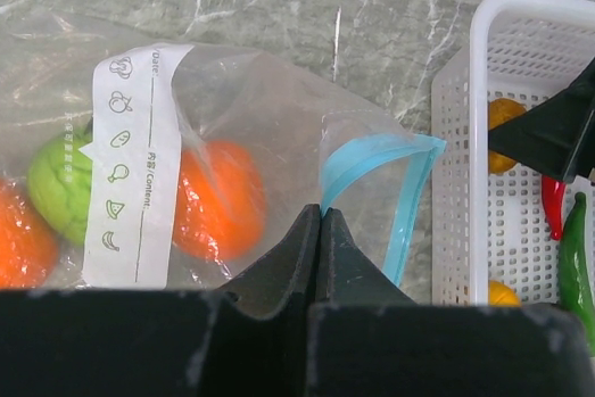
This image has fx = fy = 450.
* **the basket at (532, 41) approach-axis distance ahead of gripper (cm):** 22.7
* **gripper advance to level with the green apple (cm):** 6.0
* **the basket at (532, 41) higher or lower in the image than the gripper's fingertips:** higher
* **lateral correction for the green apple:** left
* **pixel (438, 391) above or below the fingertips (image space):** below
